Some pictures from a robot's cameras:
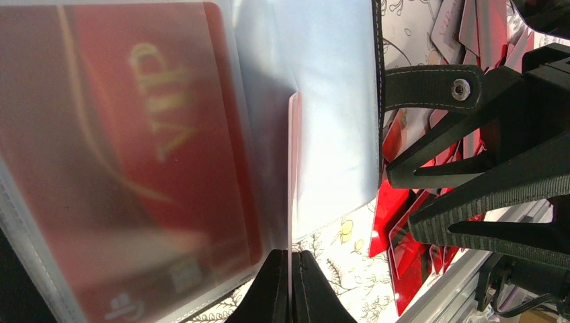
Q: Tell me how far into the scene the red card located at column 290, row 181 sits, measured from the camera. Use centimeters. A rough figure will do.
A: Estimated at 11 centimeters.
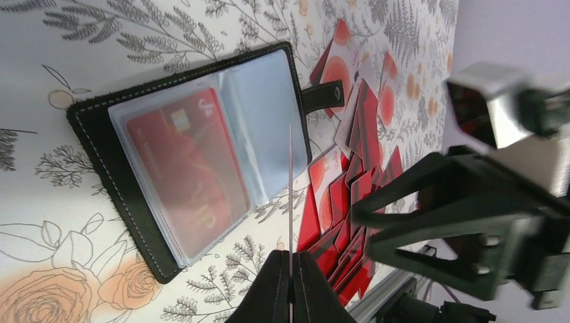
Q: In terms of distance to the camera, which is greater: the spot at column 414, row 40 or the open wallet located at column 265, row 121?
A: The spot at column 414, row 40 is the more distant one.
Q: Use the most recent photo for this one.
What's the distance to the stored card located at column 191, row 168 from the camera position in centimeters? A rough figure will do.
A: It's roughly 16 centimeters from the lens.
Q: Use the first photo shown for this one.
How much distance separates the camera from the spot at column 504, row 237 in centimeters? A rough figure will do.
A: It's roughly 12 centimeters from the lens.
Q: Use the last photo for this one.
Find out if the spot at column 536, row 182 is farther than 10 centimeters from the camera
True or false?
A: true
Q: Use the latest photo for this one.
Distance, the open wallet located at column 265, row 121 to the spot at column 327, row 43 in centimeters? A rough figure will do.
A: It's about 12 centimeters.
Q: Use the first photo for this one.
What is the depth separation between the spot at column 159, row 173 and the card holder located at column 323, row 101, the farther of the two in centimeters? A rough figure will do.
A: 3 centimeters behind.
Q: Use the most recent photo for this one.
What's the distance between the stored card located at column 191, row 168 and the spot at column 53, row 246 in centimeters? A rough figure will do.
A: That's roughly 7 centimeters.
